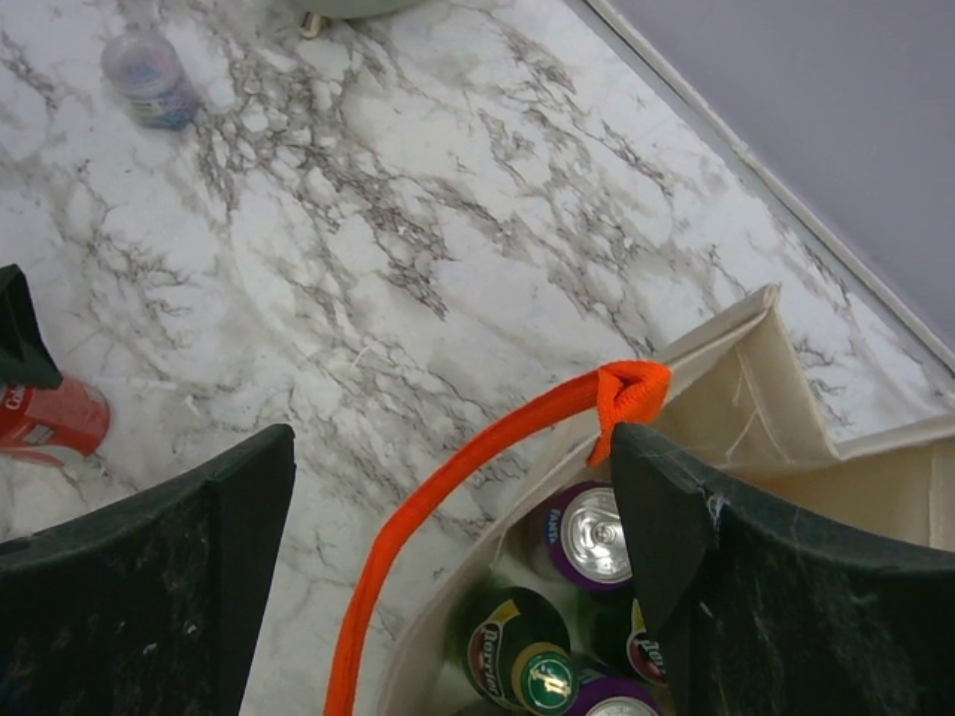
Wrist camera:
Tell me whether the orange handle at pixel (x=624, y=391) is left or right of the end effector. right
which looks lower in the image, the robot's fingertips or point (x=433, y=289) The robot's fingertips
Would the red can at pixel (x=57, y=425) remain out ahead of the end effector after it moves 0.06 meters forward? Yes
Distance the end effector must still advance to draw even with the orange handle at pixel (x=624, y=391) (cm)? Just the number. 5.2
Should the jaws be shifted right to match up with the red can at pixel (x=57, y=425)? No
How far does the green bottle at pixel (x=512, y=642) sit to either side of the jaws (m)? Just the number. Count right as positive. +0.023
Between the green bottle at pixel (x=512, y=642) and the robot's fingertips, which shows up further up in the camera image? The robot's fingertips
